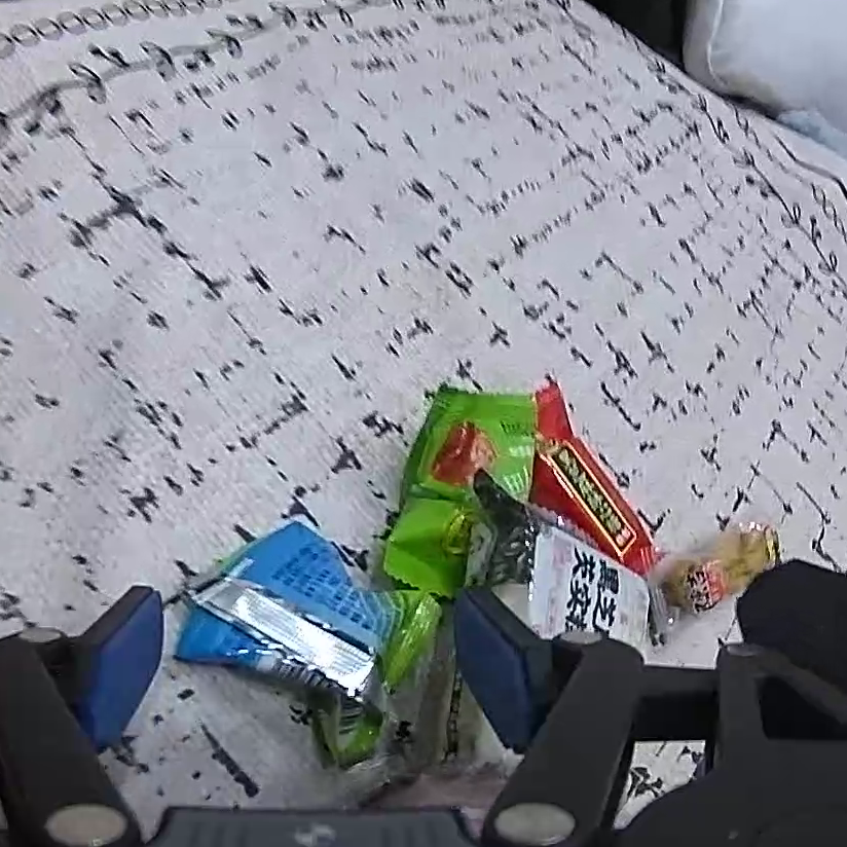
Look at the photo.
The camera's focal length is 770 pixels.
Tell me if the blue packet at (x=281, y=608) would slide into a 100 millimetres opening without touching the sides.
yes
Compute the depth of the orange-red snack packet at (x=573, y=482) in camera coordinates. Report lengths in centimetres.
The estimated depth of the orange-red snack packet at (x=573, y=482) from the camera is 21.9 centimetres.
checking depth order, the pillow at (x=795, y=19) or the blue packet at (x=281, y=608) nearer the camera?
Of the two, the pillow at (x=795, y=19) and the blue packet at (x=281, y=608), the one nearest the camera is the blue packet.
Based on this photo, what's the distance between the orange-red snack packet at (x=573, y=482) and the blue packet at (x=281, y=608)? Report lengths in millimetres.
In the real scene, the orange-red snack packet at (x=573, y=482) and the blue packet at (x=281, y=608) are separated by 101 millimetres, point to point.
